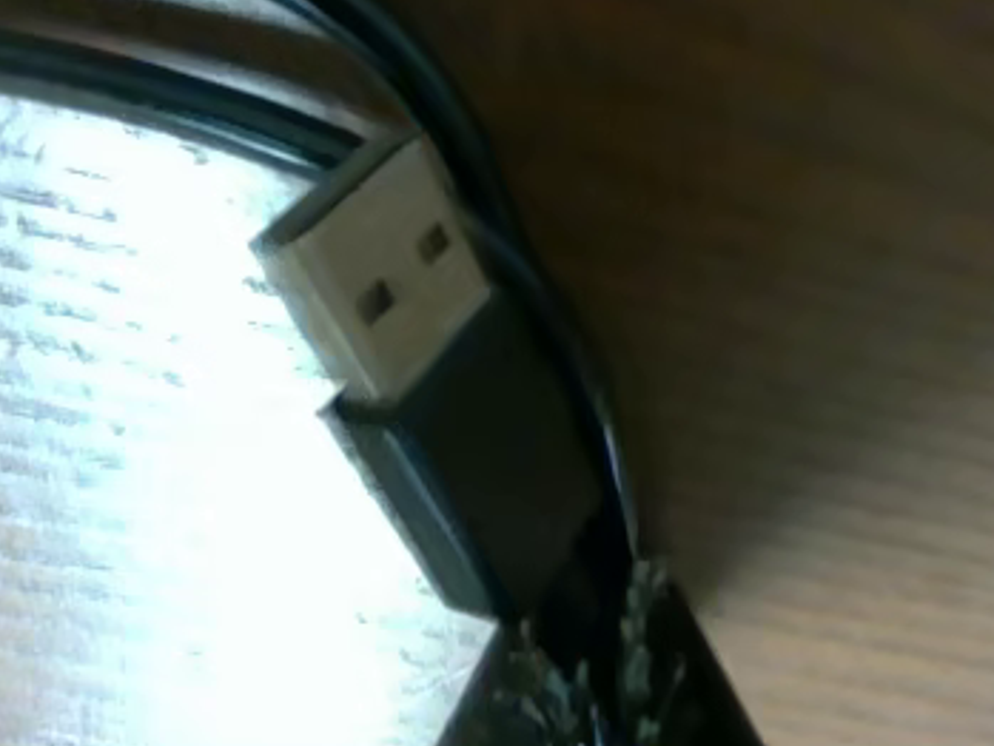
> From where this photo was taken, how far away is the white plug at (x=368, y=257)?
2.6 in
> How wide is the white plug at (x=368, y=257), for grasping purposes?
0.6 in
